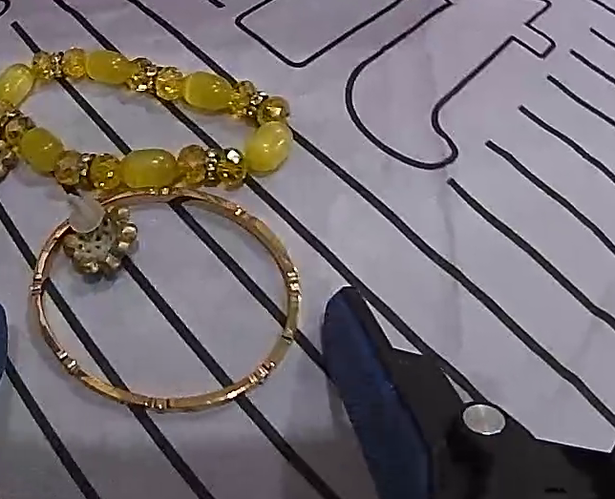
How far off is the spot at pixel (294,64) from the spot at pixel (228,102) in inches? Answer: Around 1.0 inches.
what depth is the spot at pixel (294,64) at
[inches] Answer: Around 6.6 inches.
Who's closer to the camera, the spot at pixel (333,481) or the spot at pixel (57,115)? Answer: The spot at pixel (333,481).
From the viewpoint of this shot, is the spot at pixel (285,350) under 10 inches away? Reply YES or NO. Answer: YES.
